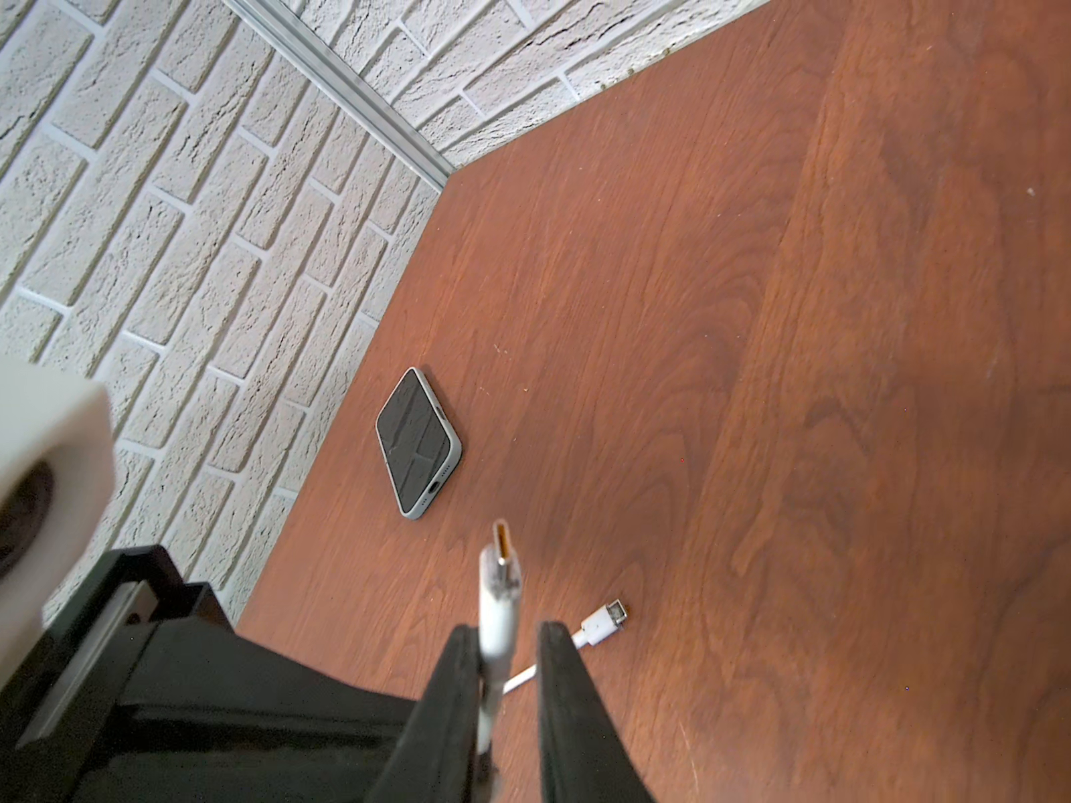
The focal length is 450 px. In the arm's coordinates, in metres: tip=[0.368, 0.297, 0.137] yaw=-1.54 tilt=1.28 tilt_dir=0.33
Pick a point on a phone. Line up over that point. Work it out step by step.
Phone: pixel (418, 445)
Spot straight below the gripper: (750, 709)
Offset right in the picture ≈ -0.219 m
Offset up in the picture ≈ 0.197 m
Picture right, in the arm's axes = (cos(yaw), sin(yaw)) = (cos(-1.54), sin(-1.54)) = (0.031, -1.000)
Picture up, in the arm's axes = (-sin(yaw), cos(yaw)) = (1.000, 0.031)
Move = offset right × picture right + offset up × picture up = -0.219 × (0.031, -1.000) + 0.197 × (1.000, 0.031) = (0.190, 0.225) m
Target = tip + move = (0.368, 0.297) + (0.190, 0.225) = (0.558, 0.522) m
Distance to move = √(0.190² + 0.225²) = 0.294 m
Lined up before the move (within 0.02 m)? 0.294 ≥ 0.02, so no
